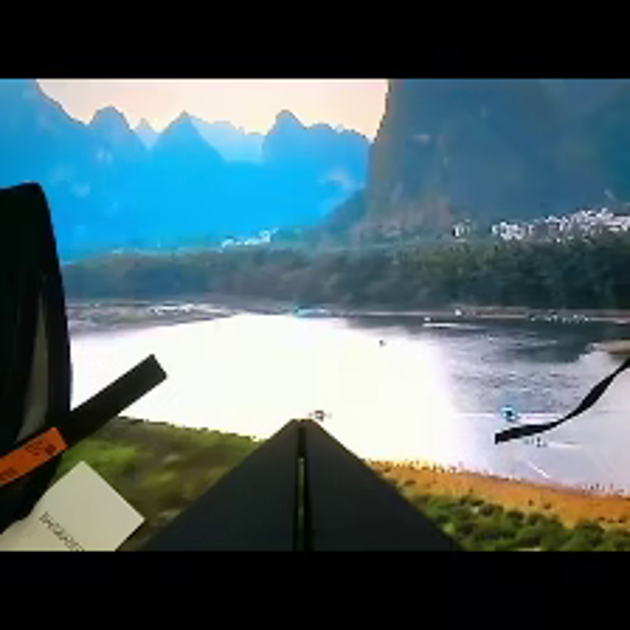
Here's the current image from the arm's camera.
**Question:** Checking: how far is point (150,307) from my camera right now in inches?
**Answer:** 22.8 inches

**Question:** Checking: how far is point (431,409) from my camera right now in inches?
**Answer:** 19.8 inches

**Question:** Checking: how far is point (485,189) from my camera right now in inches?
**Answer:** 21.7 inches

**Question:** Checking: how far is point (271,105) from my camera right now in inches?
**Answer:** 22.9 inches

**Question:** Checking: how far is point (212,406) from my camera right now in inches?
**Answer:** 20.4 inches

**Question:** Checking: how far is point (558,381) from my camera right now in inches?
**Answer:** 19.8 inches

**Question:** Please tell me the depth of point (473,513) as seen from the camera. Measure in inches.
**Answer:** 18.5 inches

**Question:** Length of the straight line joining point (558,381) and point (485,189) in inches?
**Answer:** 6.5 inches

